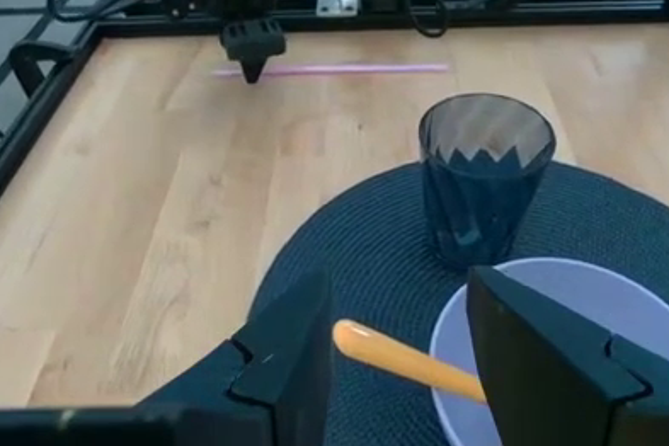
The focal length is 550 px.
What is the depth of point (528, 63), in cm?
61.7
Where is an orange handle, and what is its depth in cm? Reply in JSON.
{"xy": [371, 348], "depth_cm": 25.1}
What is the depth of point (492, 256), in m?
0.41
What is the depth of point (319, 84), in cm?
61.1
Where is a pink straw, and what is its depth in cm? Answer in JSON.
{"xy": [308, 70], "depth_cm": 62.8}
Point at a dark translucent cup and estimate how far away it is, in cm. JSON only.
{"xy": [486, 133], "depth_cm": 40.6}
